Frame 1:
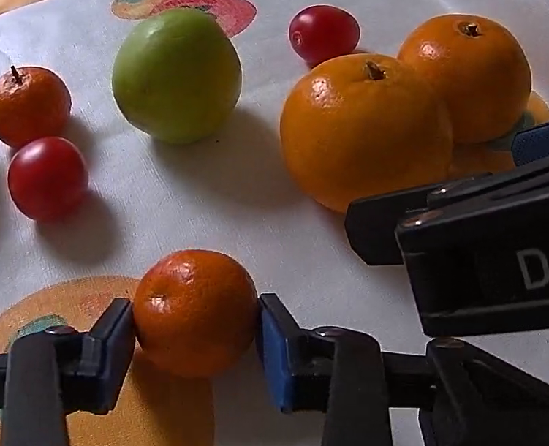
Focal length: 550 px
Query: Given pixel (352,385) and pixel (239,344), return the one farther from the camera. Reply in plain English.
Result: Of pixel (352,385) and pixel (239,344), the one with the larger depth is pixel (239,344).
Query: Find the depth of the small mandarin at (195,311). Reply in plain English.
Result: Seen from the camera, the small mandarin at (195,311) lies at a depth of 0.134 m.
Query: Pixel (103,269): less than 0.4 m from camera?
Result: Yes
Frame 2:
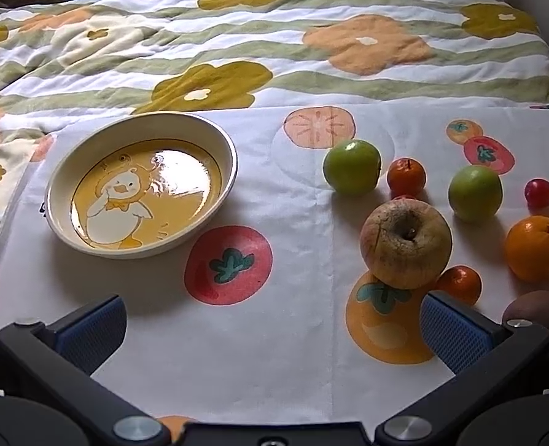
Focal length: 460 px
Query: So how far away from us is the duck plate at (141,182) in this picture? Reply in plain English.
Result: The duck plate at (141,182) sits 0.464 m from the camera.
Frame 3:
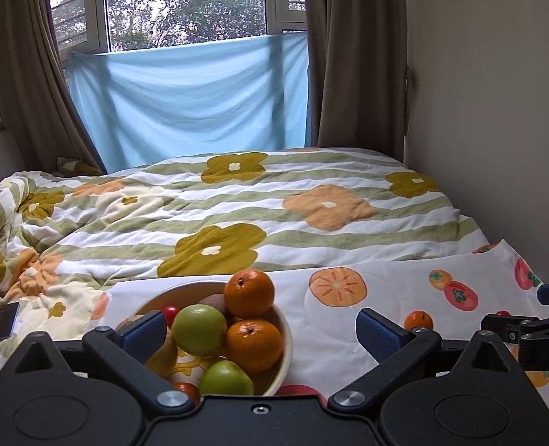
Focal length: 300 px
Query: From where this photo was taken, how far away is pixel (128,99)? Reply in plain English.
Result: From the lens, pixel (128,99) is about 1.364 m away.
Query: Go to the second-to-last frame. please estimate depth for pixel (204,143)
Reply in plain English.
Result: The camera is separated from pixel (204,143) by 0.479 m.
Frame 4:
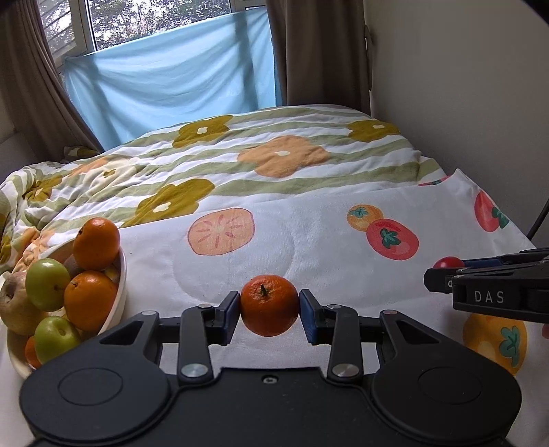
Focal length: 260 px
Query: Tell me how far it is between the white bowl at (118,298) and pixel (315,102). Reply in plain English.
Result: The 3D distance between the white bowl at (118,298) and pixel (315,102) comes to 1.394 m.
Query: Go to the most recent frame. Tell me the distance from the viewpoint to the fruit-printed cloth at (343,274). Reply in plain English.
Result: In camera coordinates, the fruit-printed cloth at (343,274) has a depth of 0.231 m.
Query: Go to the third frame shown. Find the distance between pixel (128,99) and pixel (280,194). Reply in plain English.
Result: The distance of pixel (128,99) from pixel (280,194) is about 1.029 m.
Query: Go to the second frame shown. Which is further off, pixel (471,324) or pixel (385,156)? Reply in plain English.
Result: Between pixel (385,156) and pixel (471,324), the one that lies farther from the camera is pixel (385,156).
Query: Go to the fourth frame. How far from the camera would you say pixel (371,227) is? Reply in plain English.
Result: The camera sees pixel (371,227) at a depth of 0.270 m.
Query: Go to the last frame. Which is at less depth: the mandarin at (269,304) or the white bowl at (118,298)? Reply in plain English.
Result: Out of the mandarin at (269,304) and the white bowl at (118,298), closest to the camera is the mandarin.
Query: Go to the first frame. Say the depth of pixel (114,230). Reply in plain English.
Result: Along the camera's viewing axis, pixel (114,230) is 0.193 m out.
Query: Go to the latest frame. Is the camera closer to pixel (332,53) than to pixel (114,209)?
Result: No
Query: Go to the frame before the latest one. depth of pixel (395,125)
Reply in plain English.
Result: Along the camera's viewing axis, pixel (395,125) is 1.443 m out.
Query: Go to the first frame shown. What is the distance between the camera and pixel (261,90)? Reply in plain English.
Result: The camera sees pixel (261,90) at a depth of 0.243 m.
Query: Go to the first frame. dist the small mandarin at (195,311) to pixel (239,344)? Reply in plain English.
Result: The small mandarin at (195,311) and pixel (239,344) sit about 0.016 m from each other.
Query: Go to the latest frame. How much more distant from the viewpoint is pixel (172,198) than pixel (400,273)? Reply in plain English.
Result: The range offset of pixel (172,198) beyond pixel (400,273) is 0.455 m.
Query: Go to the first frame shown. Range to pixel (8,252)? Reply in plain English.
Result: In camera coordinates, pixel (8,252) has a depth of 0.186 m.
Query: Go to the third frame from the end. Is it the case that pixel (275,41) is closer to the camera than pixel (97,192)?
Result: No
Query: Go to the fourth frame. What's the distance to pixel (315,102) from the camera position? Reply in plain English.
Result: The z-distance from the camera to pixel (315,102) is 1.260 m.
